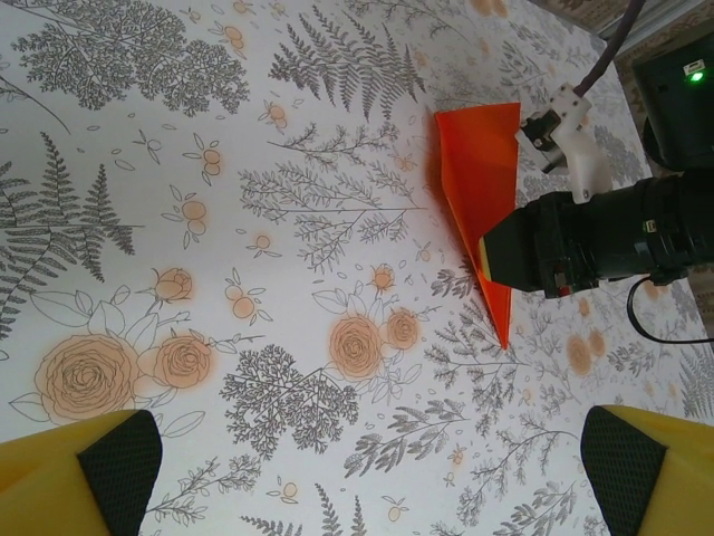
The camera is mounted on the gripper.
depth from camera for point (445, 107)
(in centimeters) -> 40
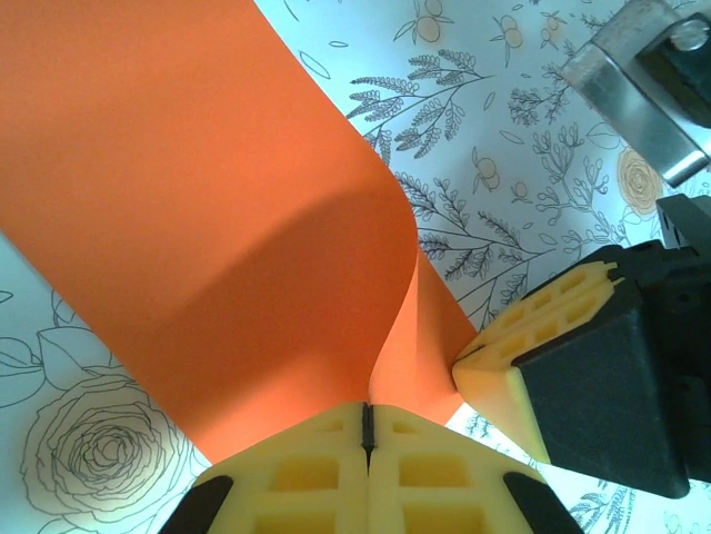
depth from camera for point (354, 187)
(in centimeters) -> 15
